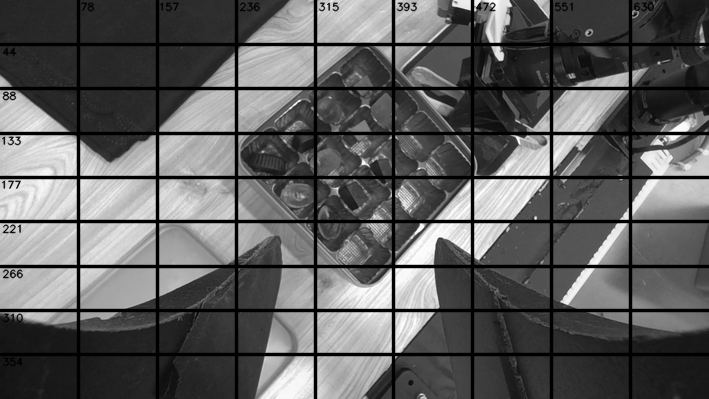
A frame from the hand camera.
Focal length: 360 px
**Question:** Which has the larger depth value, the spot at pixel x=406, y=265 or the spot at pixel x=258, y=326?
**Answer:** spot at pixel x=406, y=265

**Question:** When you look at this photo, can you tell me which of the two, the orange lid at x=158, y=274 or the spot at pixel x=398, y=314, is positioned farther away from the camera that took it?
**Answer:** spot at pixel x=398, y=314

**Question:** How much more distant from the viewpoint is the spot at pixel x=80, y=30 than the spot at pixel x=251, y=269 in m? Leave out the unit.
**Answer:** 0.231

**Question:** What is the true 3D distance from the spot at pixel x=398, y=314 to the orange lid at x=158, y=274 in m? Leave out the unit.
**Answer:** 0.250

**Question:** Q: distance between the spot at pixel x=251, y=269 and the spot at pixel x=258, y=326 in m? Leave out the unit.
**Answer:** 0.021

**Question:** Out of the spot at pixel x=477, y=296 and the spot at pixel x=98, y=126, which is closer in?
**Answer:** spot at pixel x=477, y=296

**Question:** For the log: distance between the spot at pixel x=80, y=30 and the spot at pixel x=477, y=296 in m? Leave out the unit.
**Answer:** 0.426

